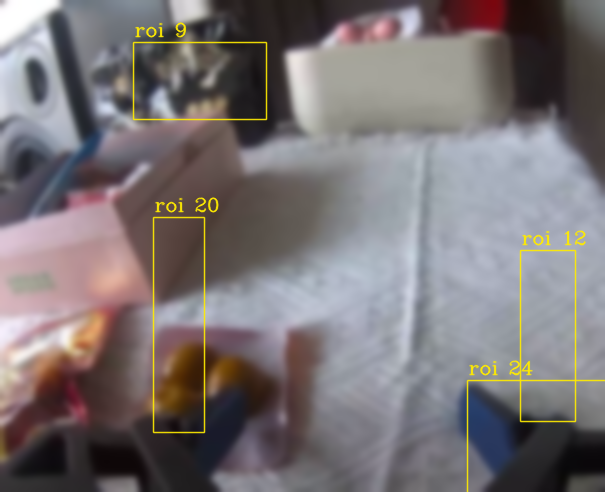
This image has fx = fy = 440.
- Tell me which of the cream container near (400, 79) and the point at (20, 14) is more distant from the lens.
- The point at (20, 14).
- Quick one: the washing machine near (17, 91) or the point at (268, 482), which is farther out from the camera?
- The washing machine near (17, 91).
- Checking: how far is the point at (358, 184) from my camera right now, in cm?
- Around 34.4 centimeters.
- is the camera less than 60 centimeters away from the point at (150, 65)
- Yes.
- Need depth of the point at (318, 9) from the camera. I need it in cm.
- Around 82.4 centimeters.
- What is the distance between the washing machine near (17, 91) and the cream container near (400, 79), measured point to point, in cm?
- Around 96.2 centimeters.
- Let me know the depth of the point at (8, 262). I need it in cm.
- Around 25.5 centimeters.
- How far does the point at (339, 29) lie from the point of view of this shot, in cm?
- Around 41.1 centimeters.
